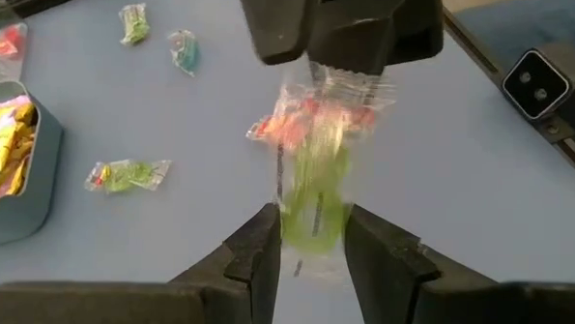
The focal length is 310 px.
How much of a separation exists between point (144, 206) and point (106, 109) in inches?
5.41

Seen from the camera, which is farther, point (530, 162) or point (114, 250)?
point (114, 250)

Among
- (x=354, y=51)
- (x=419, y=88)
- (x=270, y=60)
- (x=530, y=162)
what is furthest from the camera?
(x=419, y=88)

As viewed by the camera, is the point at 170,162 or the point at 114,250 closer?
the point at 114,250

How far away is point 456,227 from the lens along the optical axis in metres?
0.23

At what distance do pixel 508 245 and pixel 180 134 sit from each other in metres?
0.30

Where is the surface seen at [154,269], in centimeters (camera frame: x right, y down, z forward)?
(-11.1, 8.9, 25.6)

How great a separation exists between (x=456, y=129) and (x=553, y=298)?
26.9 cm

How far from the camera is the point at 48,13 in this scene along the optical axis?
0.46 metres

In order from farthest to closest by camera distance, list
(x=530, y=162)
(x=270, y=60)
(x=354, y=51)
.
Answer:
1. (x=530, y=162)
2. (x=354, y=51)
3. (x=270, y=60)

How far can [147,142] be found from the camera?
31.7 cm

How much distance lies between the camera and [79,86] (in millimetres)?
372

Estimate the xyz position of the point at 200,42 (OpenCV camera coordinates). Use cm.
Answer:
(-10.4, -14.3, 37.4)

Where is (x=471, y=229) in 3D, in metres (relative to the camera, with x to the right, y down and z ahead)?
(0.137, 0.051, 0.233)

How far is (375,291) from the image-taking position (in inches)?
3.10

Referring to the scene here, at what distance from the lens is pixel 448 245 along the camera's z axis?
0.755 ft

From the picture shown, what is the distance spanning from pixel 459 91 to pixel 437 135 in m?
0.05

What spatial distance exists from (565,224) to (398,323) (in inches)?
9.33

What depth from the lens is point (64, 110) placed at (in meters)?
0.36

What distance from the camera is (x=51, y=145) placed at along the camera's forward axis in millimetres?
314

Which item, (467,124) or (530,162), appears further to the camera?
(467,124)

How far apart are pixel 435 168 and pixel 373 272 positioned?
0.21m

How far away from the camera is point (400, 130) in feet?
0.92
